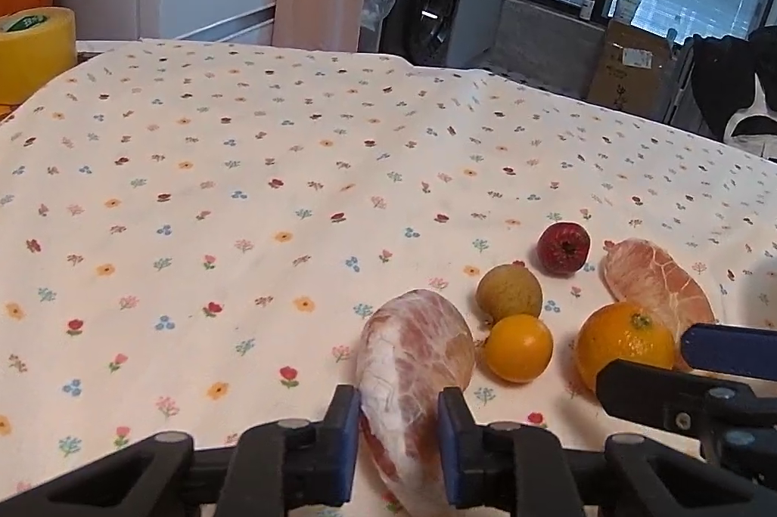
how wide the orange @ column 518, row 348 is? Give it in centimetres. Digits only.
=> 2
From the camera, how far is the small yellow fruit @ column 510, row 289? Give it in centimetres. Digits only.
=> 21
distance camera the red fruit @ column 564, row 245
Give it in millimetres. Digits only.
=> 250
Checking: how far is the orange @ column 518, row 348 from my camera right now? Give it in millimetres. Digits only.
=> 191
